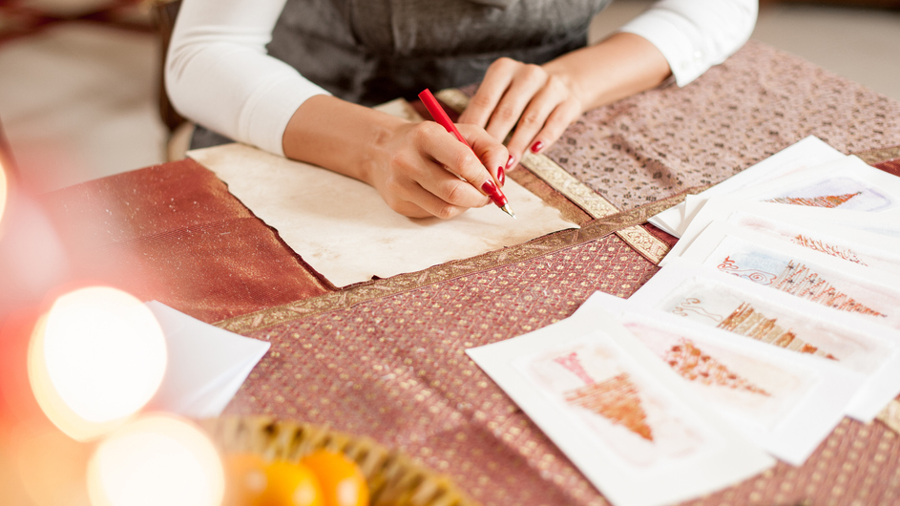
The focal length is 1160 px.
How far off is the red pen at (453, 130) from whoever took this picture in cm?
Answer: about 94.7 centimetres
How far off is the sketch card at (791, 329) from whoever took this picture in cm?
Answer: about 78.5 centimetres
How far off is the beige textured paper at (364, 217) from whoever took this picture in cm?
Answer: about 94.5 centimetres
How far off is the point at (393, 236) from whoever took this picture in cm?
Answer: about 91.6 centimetres
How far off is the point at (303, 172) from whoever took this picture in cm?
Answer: about 101.4 centimetres
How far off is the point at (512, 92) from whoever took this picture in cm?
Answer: about 104.4 centimetres
